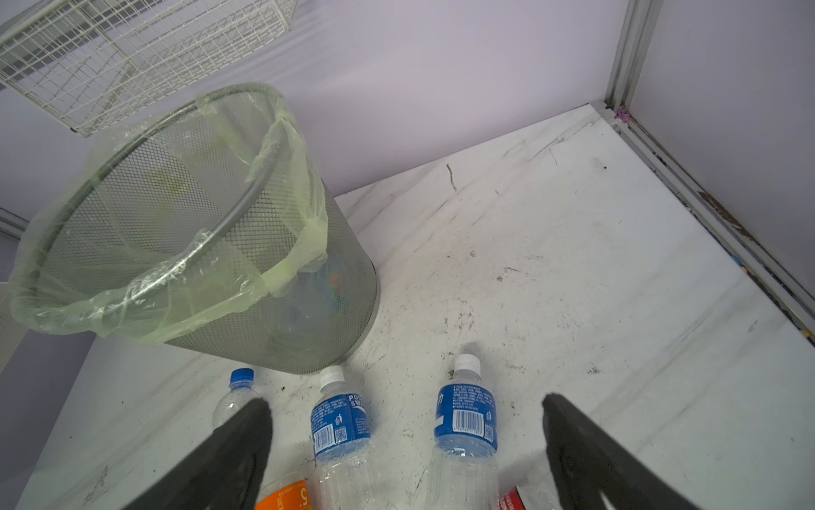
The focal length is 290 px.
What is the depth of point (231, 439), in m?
0.076
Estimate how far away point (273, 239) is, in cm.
22.4
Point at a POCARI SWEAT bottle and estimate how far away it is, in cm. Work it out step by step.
Position in the image: (462, 487)
Edge pixels: (434, 432), (496, 432)
Size in the image = 496 - 434 = 62 px
Actual size ≈ 6.0 cm
Distance from the camera = focal length × actual size / size in the image = 290 × 6.0 / 62 = 28.1 cm
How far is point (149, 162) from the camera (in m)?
0.344
